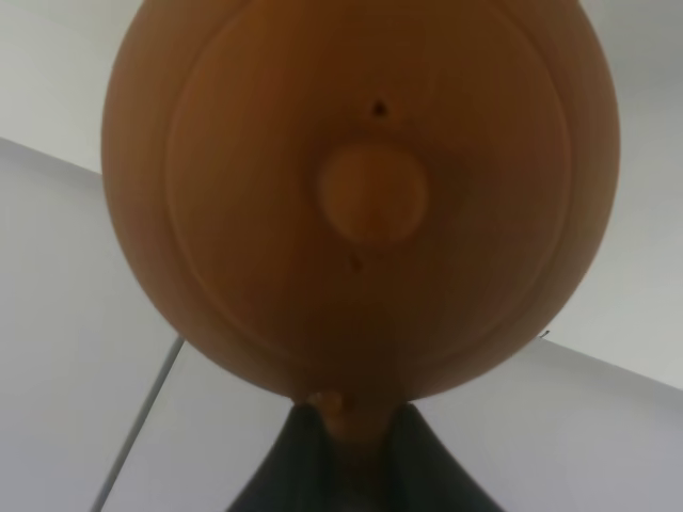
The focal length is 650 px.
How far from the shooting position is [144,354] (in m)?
0.291

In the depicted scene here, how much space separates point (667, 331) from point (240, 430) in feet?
0.613

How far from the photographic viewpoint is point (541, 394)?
12.03 inches

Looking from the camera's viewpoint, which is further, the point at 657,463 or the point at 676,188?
the point at 657,463

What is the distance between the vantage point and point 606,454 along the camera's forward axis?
0.305 m

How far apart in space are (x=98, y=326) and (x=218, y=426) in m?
0.070

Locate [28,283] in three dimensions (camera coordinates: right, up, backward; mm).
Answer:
(-141, -13, -295)

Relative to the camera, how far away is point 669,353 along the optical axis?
281 millimetres

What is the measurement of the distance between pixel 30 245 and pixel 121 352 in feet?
0.208

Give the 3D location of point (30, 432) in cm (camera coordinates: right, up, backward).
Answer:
(-13.9, -8.0, -29.4)

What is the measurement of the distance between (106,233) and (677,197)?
231mm

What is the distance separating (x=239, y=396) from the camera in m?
0.294

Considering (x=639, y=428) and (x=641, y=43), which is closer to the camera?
(x=641, y=43)

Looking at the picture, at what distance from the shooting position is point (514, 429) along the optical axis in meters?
0.307

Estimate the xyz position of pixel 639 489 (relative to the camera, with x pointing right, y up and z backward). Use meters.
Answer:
(0.139, -0.109, -0.304)

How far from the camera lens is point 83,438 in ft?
0.945

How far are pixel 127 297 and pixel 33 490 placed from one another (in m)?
0.094

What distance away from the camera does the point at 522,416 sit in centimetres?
30.7

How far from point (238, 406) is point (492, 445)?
12.1 centimetres

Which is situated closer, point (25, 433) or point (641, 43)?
point (641, 43)

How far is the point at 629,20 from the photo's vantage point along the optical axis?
16.8cm
